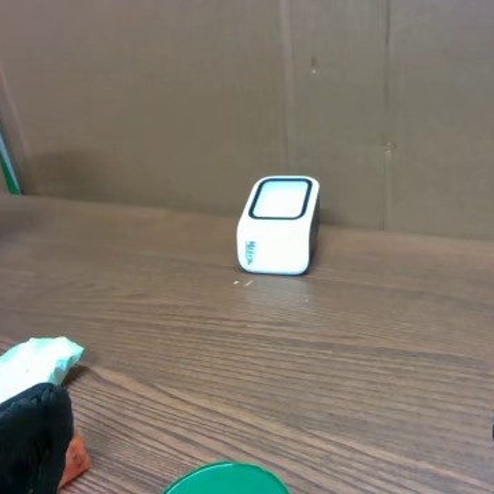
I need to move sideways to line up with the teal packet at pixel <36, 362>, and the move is 0.210 meters left.
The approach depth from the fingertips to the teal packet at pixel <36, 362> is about 0.224 meters.
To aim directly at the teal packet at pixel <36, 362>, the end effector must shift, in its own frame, down.
